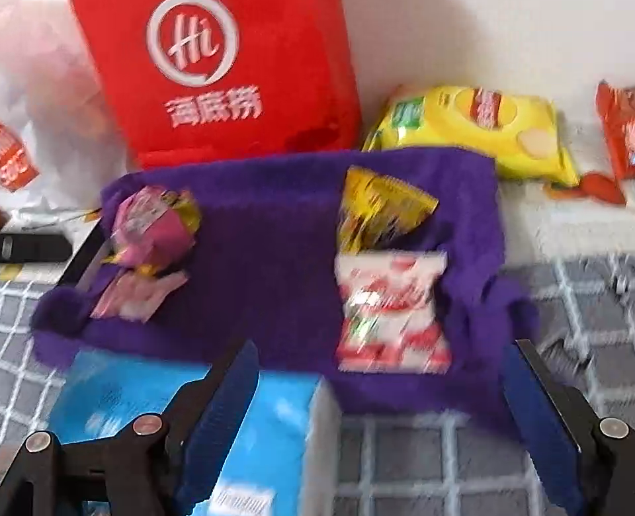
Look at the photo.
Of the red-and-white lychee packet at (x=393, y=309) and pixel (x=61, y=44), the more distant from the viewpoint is pixel (x=61, y=44).
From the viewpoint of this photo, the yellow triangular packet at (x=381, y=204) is 242 mm away.
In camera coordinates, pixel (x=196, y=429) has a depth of 77 mm.
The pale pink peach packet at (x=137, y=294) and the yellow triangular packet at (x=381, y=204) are 179 mm apart.
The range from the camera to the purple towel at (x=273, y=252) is 313 mm.
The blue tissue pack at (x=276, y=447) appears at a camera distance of 153 mm.
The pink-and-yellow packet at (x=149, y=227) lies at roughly 268 mm from the camera.
